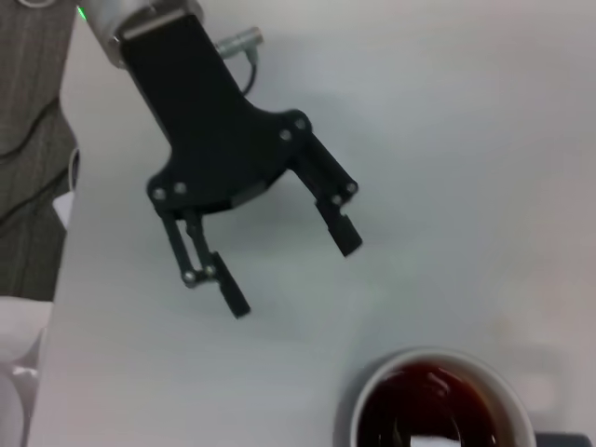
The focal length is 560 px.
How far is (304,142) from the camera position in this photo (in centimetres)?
27.9

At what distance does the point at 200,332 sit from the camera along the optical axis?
351 mm

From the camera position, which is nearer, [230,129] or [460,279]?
[230,129]

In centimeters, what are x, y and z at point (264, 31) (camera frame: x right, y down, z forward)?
(-3.0, -14.6, 42.8)

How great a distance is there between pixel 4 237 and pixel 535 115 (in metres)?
1.278

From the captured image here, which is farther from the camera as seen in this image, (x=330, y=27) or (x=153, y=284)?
(x=330, y=27)

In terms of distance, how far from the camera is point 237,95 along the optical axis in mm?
282

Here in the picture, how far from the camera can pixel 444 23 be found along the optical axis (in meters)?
0.424

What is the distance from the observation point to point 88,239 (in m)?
0.376

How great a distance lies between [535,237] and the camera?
14.37 inches

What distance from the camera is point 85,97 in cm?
41.4

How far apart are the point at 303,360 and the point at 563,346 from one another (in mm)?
156

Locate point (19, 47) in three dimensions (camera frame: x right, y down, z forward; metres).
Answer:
(-0.749, -0.468, 1.495)

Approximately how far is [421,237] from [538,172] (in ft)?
0.303

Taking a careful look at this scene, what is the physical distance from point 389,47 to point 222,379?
263 millimetres

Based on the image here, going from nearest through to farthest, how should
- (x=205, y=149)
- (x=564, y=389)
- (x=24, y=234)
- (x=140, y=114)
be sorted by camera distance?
(x=205, y=149), (x=564, y=389), (x=140, y=114), (x=24, y=234)

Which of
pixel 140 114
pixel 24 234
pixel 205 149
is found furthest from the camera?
pixel 24 234

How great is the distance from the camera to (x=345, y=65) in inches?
16.31

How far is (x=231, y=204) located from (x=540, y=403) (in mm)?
213

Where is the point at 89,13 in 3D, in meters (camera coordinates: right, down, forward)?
(-0.105, -0.104, 0.280)

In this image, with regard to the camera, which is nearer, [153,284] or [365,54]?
[153,284]

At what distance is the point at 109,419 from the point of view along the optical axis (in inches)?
13.20

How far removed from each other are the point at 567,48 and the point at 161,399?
368mm
